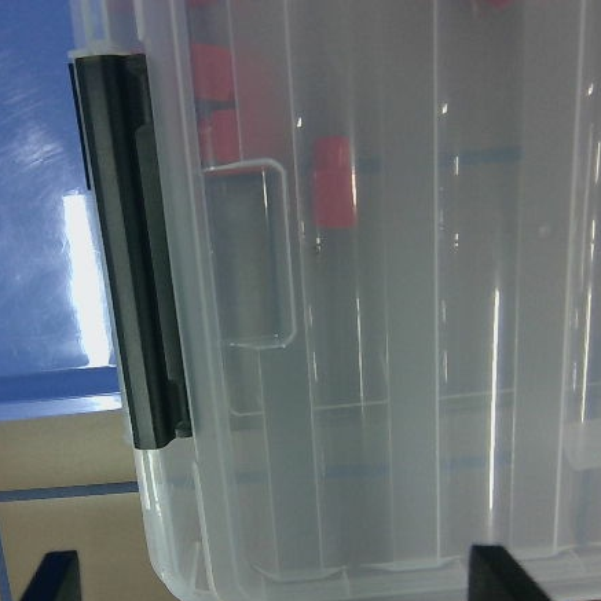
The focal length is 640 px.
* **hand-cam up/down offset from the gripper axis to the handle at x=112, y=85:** 14.5 centimetres up
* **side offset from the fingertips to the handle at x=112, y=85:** 5.7 centimetres to the left
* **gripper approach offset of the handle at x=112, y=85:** 11.4 centimetres
